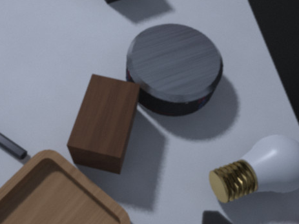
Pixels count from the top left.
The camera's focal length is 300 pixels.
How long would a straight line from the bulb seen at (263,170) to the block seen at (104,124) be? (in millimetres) My estimate is 119 mm.
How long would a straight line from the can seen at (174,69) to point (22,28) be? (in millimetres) My estimate is 168 mm.
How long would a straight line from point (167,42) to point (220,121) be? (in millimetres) My estimate is 86 mm.
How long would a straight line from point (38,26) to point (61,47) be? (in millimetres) My estimate is 37 mm.
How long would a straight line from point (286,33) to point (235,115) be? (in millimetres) My estimate is 670 mm.
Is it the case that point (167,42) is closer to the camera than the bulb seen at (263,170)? No
